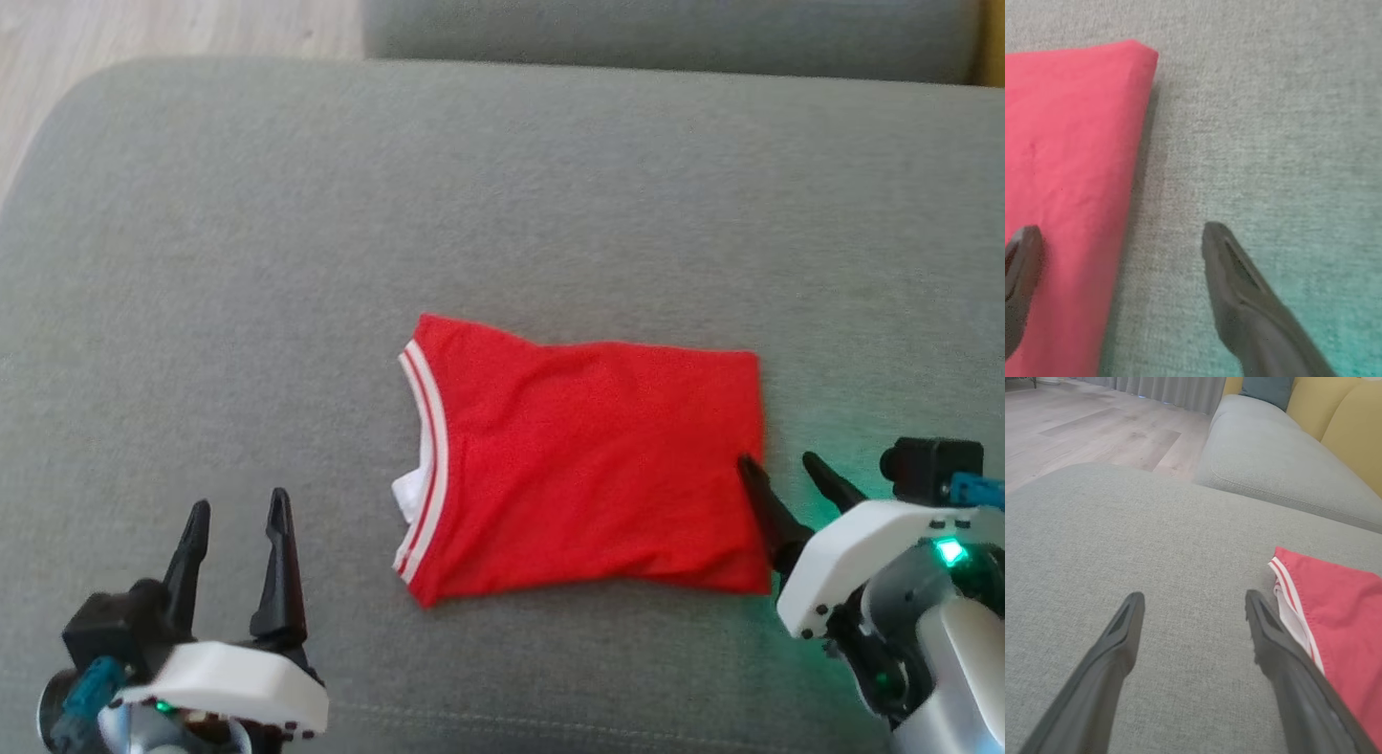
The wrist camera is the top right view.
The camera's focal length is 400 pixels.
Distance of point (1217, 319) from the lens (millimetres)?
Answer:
90 mm
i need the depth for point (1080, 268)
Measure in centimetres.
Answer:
10.0 cm
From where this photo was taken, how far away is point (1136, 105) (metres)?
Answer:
0.125 m
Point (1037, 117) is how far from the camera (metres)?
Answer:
0.121 m
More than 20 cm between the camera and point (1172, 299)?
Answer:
no
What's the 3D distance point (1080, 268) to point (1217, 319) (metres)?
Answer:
0.037 m
